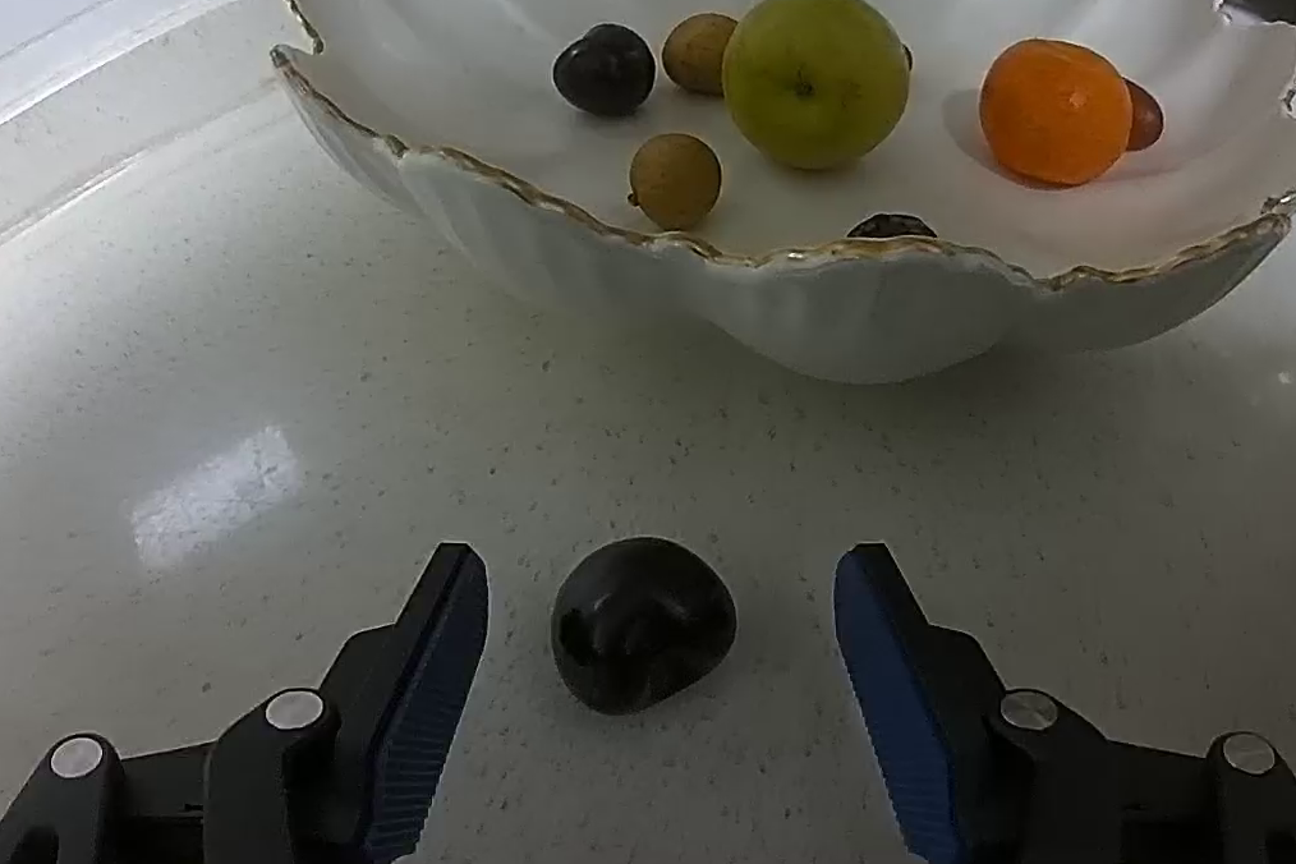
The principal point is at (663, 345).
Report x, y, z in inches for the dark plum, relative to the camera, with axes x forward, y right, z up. (4.4, -0.1, -1.6)
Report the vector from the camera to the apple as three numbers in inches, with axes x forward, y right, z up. (7.0, 1.5, 2.6)
